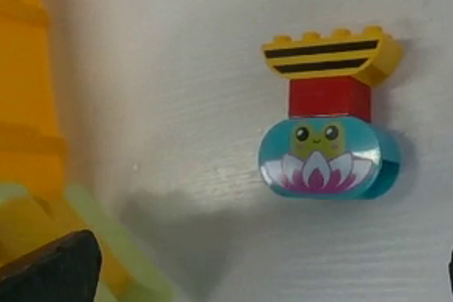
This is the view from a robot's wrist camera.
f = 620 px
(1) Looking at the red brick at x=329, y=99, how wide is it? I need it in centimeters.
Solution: about 1.9 cm
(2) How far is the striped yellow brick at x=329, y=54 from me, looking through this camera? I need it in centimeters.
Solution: about 29.2 cm
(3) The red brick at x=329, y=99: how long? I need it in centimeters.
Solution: about 3.9 cm
